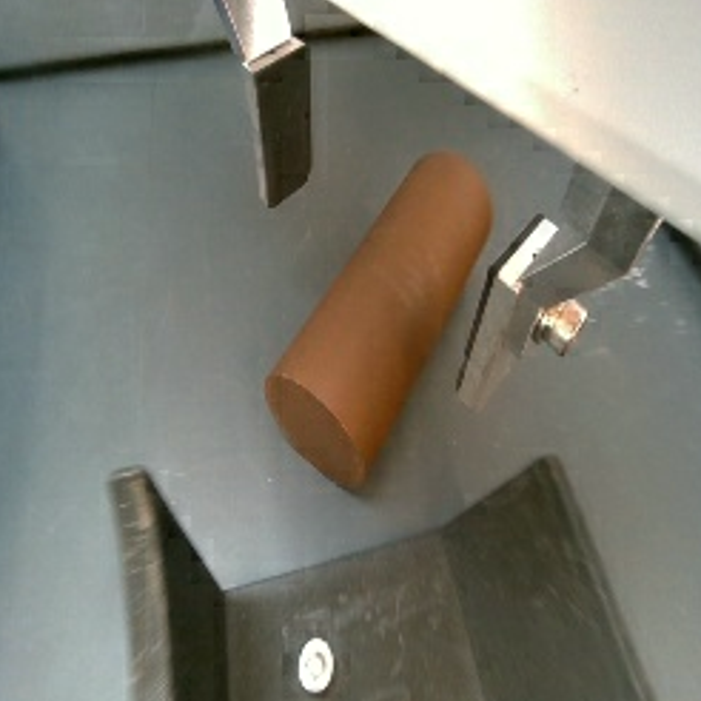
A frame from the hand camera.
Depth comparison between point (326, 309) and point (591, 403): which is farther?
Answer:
Point (591, 403) is further.
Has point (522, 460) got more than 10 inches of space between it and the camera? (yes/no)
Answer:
No
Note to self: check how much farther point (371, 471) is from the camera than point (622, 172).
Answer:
Point (371, 471) is 3.8 inches farther back.
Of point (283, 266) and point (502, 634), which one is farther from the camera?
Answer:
Point (283, 266), I'd say.
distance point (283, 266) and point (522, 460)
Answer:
Approximately 4.6 inches.
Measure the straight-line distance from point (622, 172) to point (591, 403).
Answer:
That's roughly 5.2 inches.
